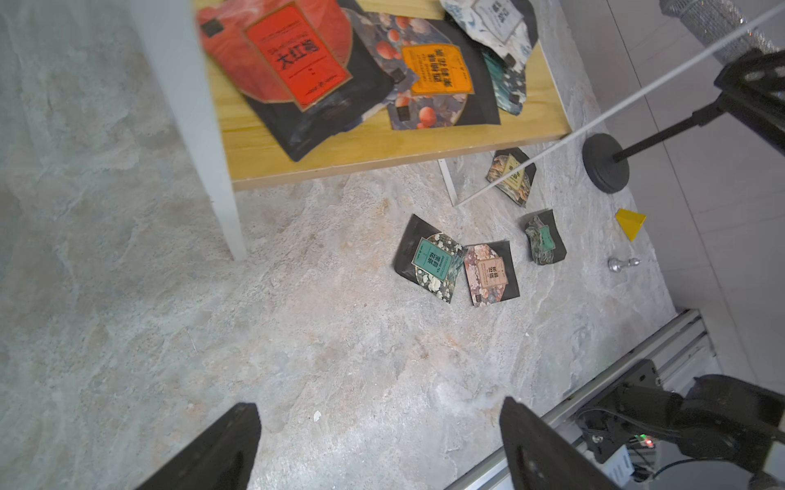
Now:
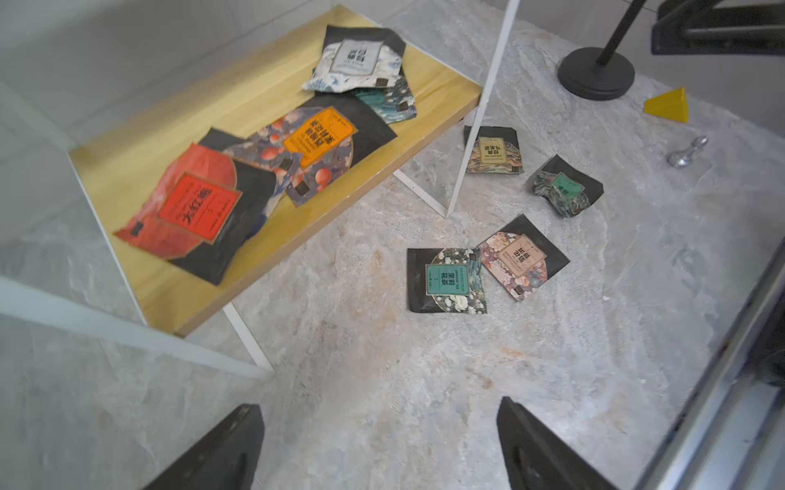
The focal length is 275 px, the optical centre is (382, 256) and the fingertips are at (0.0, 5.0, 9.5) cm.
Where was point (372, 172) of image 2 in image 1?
[467, 142]
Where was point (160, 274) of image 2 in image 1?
[228, 105]
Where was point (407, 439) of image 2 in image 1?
[347, 370]
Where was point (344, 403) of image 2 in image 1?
[304, 317]
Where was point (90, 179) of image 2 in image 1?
out of view
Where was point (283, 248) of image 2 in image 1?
[366, 163]
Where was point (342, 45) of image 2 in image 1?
out of view
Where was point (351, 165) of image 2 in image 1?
[455, 124]
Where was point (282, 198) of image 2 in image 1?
[382, 110]
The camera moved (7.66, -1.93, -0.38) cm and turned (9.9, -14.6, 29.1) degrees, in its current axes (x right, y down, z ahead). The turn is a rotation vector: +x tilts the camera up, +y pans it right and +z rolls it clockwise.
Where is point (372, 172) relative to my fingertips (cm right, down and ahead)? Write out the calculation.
Match in image 1: (467, 142)
Lens distortion: small
Corrected for the turn = (467, 142) rotated by (-9.9, 14.6, -29.1) degrees = (481, 141)
Parallax in x = 481 − 372 = 109 px
Pixels from centre = 481 − 382 = 99 px
Depth = (focal length × move right − pixels from centre × move ahead) / parallax = (275 × 7.66 − 99 × (-0.38)) / 109 = (2106.5 − (-37.62)) / 109 = 2144.12 / 109 = 19.7 cm
Right of the camera ≈ -0.7 cm
Down from the camera ≈ -5.7 cm
Offset = (right, down, depth) − fingertips = (-0.7, -5.7, 19.7) − (0.0, 5.0, 9.5) = (-0.7, -10.7, 10.2) cm
If I closed now, would that point be between the fingertips? no
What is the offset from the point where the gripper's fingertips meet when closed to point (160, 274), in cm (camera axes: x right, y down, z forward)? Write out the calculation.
Match in image 1: (228, 105)
Lens distortion: small
Corrected for the turn = (228, 105) rotated by (-9.9, 14.6, -29.1) degrees = (280, 235)
Parallax in x = 280 − 160 = 120 px
Pixels from centre = 280 − 382 = -102 px
Depth = (focal length × move right − pixels from centre × move ahead) / parallax = (275 × 7.66 − (-102) × (-0.38)) / 120 = (2106.5 − 38.76) / 120 = 2067.74 / 120 = 17.2 cm
Right of the camera ≈ -13.8 cm
Down from the camera ≈ 1.0 cm
Offset = (right, down, depth) − fingertips = (-13.8, 1.0, 17.2) − (0.0, 5.0, 9.5) = (-13.8, -4.0, 7.7) cm
If I closed now, would that point be between the fingertips? no
